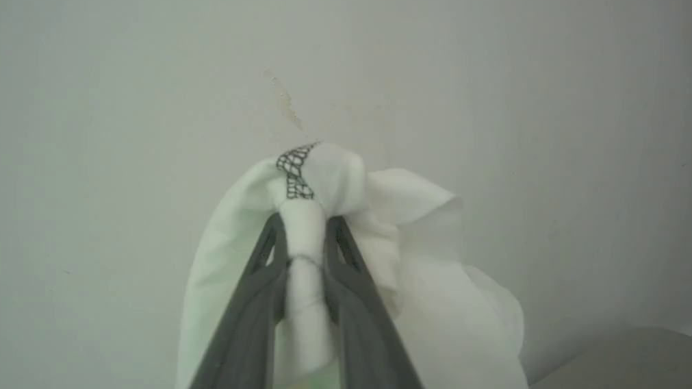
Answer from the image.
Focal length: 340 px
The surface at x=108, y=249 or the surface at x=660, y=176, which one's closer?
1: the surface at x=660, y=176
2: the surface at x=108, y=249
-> 2
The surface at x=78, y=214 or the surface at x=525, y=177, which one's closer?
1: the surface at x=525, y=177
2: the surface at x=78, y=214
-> 2
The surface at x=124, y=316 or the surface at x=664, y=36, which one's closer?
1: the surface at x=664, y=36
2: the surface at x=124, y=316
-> 2
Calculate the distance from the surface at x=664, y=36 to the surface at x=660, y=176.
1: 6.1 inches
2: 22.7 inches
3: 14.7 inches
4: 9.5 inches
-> 4
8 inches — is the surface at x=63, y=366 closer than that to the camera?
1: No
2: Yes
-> 1
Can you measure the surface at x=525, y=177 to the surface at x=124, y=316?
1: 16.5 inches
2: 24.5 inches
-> 2
